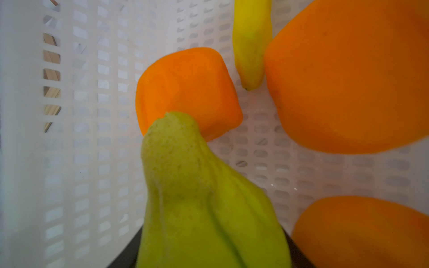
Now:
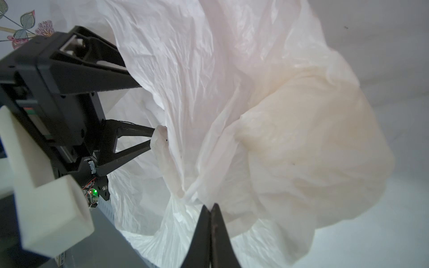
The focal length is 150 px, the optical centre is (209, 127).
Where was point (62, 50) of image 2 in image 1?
moved
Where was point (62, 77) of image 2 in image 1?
moved
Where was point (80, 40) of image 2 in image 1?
moved
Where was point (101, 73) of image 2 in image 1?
moved
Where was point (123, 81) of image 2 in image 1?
moved
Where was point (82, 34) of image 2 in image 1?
moved
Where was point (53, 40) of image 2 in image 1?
moved
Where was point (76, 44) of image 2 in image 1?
moved
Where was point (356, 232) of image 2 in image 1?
out of view
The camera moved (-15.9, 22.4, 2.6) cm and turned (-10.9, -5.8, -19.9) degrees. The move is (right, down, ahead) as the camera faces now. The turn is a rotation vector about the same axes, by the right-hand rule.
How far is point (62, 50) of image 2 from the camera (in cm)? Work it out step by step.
Match in image 1: it moved, so can't triangulate
Depth: about 10.2 cm
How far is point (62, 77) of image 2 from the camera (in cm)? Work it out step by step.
Match in image 1: it moved, so can't triangulate
Depth: about 9.6 cm
